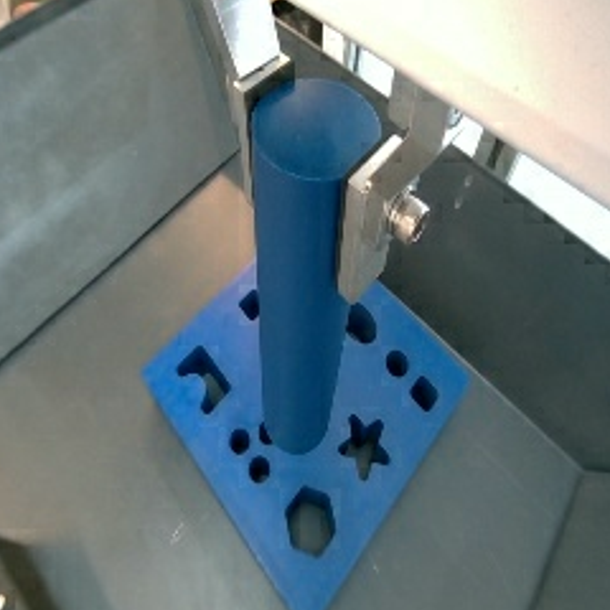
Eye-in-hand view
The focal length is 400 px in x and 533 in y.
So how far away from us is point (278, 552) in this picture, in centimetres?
32.0 cm
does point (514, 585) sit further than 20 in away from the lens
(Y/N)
N
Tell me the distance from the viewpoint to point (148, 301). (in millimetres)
469 mm
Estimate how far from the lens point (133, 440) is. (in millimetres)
402 mm
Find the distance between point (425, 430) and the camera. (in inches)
14.4 in
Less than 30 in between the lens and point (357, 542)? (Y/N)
Y
